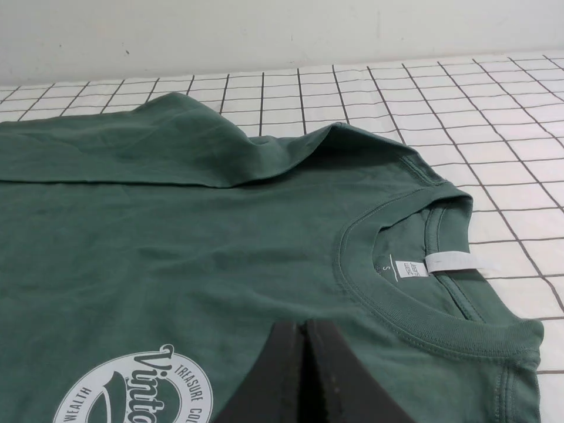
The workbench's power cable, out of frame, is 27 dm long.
[request] Depth of the small neck label seen at (411,268) from the viewer? Use inches. A rough figure will do. Reply in plain English.
[reply] Maybe 14in.
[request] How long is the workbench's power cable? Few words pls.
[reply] 27 dm long
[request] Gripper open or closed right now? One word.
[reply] Closed
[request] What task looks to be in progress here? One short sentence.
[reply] The robot seems to be folding or flattening a green shirt.
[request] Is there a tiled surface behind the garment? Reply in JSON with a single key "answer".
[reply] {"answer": "yes"}
